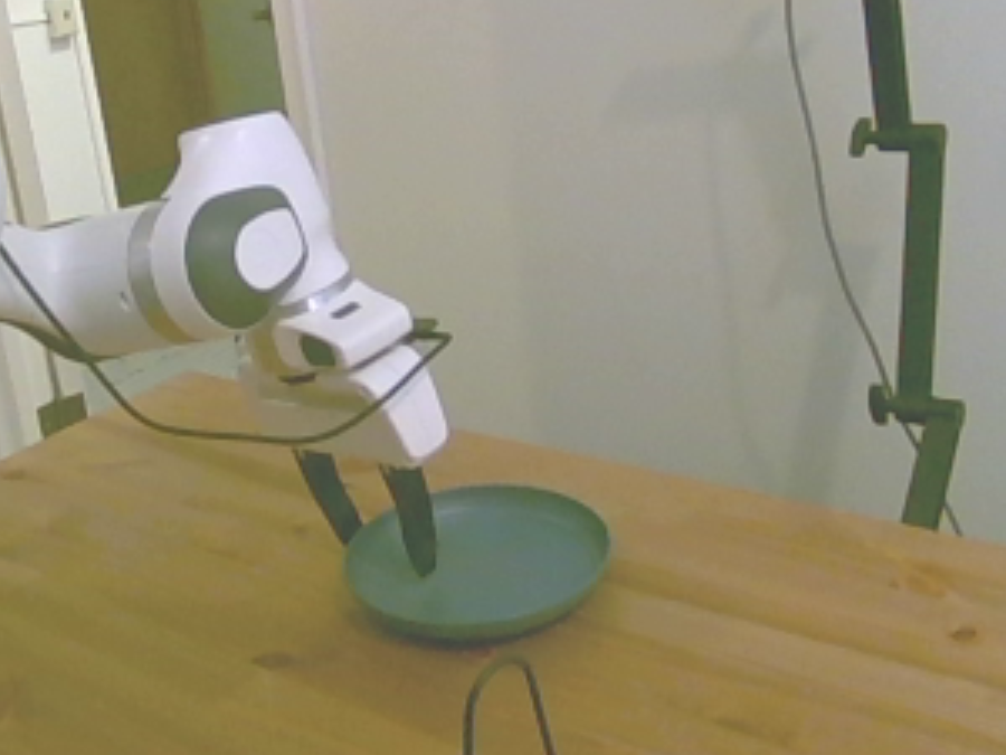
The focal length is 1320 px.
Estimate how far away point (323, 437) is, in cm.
94.8
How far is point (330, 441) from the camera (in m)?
0.942
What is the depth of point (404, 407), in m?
0.867
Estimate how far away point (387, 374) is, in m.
0.867
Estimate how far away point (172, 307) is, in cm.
80.7
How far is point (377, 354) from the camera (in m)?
0.870
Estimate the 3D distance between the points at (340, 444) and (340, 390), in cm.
4.7
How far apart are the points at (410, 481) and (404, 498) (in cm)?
1.2
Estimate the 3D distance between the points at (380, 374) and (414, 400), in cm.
2.9
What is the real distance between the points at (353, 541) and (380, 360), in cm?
20.4
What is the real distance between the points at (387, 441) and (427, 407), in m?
0.036
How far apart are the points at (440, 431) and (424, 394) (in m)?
0.028
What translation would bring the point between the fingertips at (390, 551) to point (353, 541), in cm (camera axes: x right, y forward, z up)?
-2.8, 2.9, 0.1
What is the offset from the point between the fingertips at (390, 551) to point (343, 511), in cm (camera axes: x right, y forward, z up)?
-3.5, 2.4, 2.5
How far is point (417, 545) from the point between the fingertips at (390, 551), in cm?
5.5
